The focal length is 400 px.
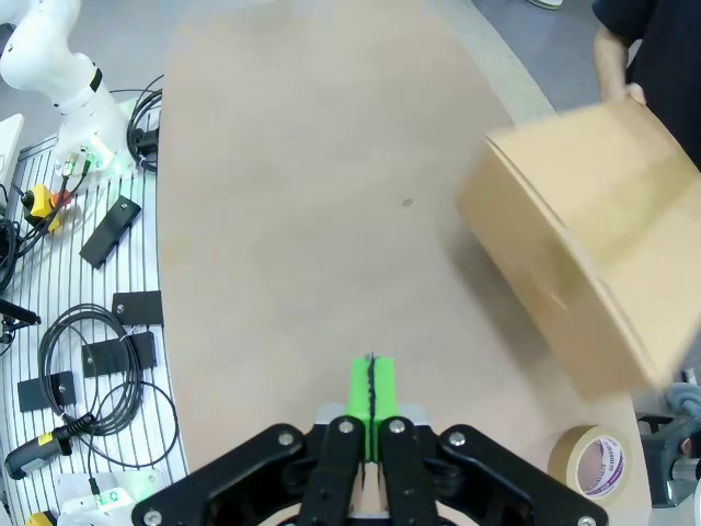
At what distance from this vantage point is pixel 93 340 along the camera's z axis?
1.953ft

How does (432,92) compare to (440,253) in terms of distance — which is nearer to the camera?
(440,253)

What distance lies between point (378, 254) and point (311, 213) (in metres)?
0.10

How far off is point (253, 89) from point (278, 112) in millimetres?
76

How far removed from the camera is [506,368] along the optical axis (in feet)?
1.43

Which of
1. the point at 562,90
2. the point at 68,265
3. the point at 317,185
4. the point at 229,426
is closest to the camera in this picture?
the point at 229,426

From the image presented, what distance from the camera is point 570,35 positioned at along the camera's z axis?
6.271ft

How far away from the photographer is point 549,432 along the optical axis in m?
0.40

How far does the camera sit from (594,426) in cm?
36.5

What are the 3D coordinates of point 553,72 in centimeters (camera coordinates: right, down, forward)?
(117.4, -109.9, 176.3)

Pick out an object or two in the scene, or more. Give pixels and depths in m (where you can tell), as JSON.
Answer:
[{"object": "tape", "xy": [592, 459], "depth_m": 0.379}, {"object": "box", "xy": [592, 252]}]

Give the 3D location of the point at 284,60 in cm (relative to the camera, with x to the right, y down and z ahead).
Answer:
(-9.7, -37.2, 62.6)

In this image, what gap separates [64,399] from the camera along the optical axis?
0.55 m

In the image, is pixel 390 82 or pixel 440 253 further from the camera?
pixel 390 82

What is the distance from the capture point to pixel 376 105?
0.58 meters

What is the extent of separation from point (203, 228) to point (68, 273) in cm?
37.5

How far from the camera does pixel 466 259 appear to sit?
48.3cm

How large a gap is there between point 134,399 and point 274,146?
0.45m
